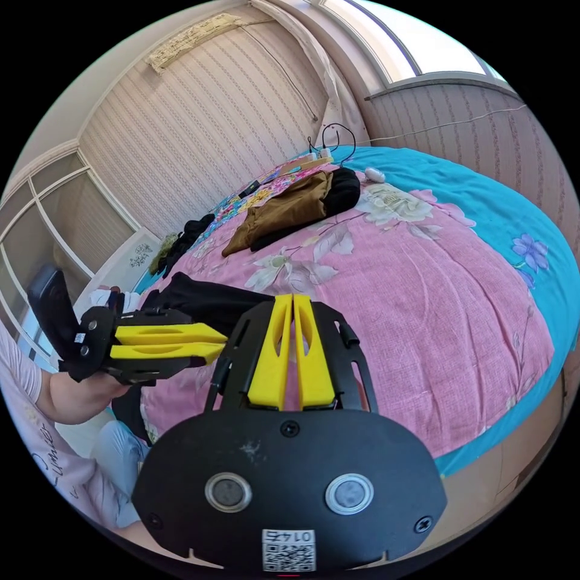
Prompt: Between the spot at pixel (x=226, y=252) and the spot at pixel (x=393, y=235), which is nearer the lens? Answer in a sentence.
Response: From the camera's viewpoint, the closer of the spot at pixel (x=393, y=235) and the spot at pixel (x=226, y=252) is the spot at pixel (x=393, y=235).

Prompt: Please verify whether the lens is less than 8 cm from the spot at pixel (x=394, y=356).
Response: No.

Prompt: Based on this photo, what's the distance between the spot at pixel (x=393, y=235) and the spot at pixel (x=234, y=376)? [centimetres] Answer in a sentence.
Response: distance from the spot at pixel (x=393, y=235) to the spot at pixel (x=234, y=376) is roughly 23.1 cm

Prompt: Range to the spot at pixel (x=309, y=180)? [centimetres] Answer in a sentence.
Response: From the look of it, the spot at pixel (x=309, y=180) is 36.2 cm from the camera.

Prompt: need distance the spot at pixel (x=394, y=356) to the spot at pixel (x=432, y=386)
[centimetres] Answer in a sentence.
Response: Measured in 3D, the distance from the spot at pixel (x=394, y=356) to the spot at pixel (x=432, y=386) is 3.8 cm.

